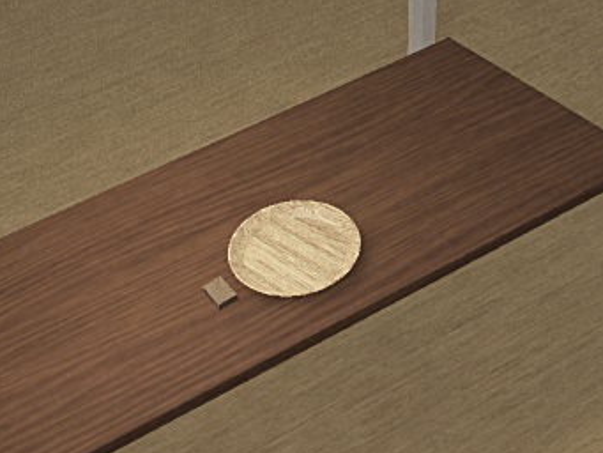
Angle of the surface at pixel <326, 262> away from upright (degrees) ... 90 deg
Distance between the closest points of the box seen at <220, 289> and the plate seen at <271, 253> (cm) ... 1.9 centimetres
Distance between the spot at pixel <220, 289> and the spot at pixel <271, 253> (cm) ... 11.5 centimetres
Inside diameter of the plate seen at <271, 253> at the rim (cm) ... 21.7 centimetres
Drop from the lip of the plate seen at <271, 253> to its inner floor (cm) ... 1.8 centimetres
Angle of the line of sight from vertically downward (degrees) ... 47 deg
